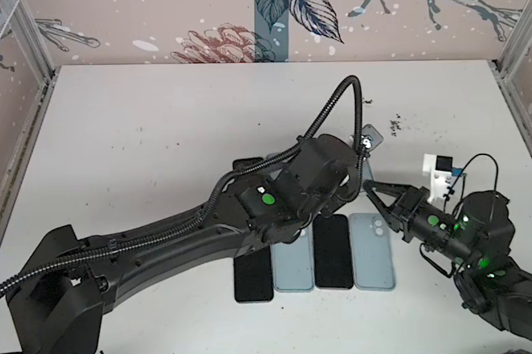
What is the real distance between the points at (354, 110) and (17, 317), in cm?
44.9
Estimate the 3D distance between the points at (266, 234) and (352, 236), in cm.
43.4
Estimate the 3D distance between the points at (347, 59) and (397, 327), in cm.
66.6
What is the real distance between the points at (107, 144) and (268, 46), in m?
0.473
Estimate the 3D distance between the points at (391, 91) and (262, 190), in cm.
72.3
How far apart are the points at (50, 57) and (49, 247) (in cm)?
92.5
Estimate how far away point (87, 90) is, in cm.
122.7
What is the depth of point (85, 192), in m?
1.009
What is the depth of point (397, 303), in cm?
87.1
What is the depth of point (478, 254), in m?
0.657
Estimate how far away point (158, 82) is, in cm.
124.7
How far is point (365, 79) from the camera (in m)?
1.226
